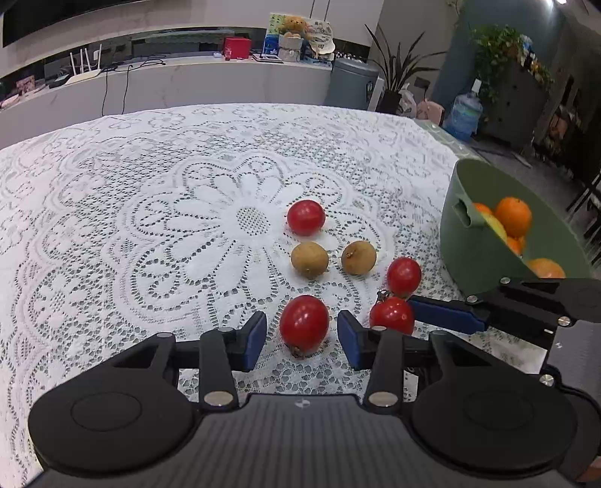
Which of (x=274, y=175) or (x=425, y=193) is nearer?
(x=274, y=175)

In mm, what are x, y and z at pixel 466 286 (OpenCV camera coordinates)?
(141, 31, 210)

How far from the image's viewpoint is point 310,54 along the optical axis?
1.417 meters

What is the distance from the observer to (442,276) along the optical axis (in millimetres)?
239

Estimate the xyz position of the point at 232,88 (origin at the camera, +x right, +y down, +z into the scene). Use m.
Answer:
(-0.368, -0.863, 1.274)

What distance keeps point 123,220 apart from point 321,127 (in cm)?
32.8

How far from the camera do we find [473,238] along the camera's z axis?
0.602ft

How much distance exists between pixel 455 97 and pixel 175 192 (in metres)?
2.762

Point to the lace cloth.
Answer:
[150, 188]

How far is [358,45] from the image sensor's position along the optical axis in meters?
1.522

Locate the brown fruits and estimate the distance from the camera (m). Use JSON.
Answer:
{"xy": [310, 259], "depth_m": 0.197}

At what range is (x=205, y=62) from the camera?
1.124 meters

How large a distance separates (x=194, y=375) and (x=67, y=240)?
173mm

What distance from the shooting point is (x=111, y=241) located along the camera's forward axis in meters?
0.194

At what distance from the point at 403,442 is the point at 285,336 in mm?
118

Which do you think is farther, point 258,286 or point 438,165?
point 438,165

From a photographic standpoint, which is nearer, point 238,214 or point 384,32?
point 238,214

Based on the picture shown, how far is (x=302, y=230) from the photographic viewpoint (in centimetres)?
22.9

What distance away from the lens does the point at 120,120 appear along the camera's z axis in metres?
0.352
